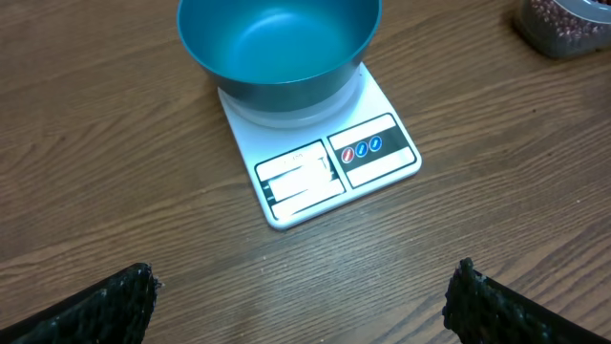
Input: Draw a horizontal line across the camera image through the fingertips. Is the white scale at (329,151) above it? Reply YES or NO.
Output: YES
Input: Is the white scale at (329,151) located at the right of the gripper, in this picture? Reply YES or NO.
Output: YES
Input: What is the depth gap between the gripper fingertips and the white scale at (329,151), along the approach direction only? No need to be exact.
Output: 8 in
